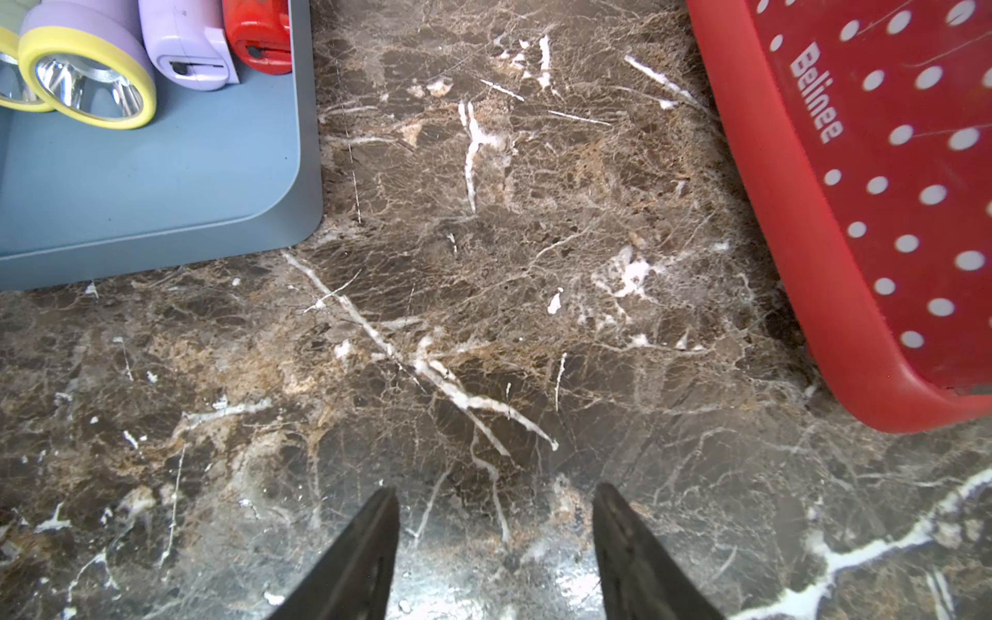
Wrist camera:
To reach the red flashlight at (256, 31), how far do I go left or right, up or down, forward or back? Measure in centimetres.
left 13 centimetres, then up 13 centimetres, then forward 17 centimetres
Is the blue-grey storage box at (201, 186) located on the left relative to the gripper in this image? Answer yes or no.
yes
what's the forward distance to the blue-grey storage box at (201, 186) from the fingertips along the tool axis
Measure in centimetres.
approximately 14 centimetres
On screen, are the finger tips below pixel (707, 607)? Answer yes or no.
no
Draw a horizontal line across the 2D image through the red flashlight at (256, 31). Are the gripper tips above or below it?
below
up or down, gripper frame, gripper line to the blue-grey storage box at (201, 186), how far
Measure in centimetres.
up 6 centimetres
